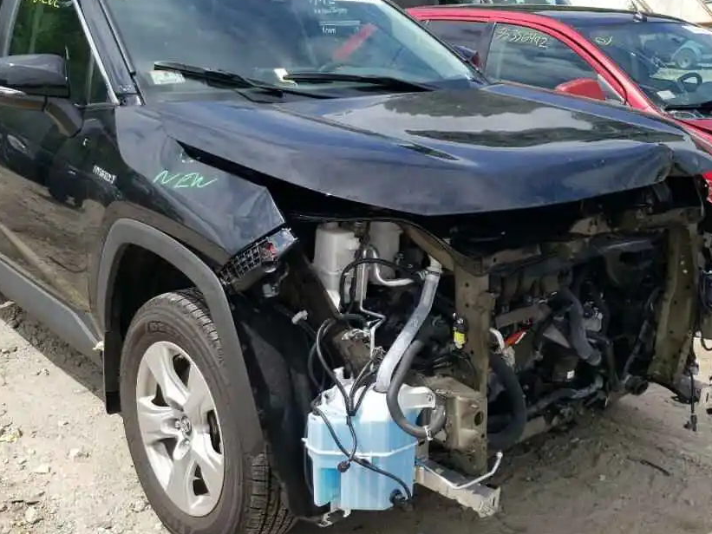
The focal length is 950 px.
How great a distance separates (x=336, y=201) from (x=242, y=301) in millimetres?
404

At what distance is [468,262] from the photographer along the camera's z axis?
269cm

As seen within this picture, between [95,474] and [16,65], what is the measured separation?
1603mm

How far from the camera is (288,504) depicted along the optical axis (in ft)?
9.09

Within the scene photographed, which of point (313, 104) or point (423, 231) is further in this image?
point (313, 104)

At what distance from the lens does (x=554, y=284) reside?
10.0 feet

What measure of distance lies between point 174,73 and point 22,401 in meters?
1.81

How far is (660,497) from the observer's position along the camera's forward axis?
12.1 feet

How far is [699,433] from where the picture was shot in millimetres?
4205

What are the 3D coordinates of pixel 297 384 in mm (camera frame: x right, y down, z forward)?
(-169, 340, 2749)

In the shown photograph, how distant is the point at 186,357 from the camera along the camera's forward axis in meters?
3.10

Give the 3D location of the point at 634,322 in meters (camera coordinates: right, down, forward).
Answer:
(1.03, 0.21, 3.54)

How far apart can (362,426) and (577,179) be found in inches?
36.3

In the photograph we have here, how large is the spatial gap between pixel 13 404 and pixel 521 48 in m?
4.05

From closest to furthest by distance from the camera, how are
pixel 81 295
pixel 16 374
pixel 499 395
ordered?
pixel 499 395
pixel 81 295
pixel 16 374

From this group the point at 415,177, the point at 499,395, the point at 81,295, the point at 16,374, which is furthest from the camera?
the point at 16,374

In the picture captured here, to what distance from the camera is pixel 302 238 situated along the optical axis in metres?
2.82

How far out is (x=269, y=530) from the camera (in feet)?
9.68

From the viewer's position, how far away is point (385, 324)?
9.29 ft

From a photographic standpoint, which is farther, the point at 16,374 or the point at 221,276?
the point at 16,374

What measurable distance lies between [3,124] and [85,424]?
4.43ft

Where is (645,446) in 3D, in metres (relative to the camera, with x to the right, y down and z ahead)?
(1.22, 0.76, 4.06)
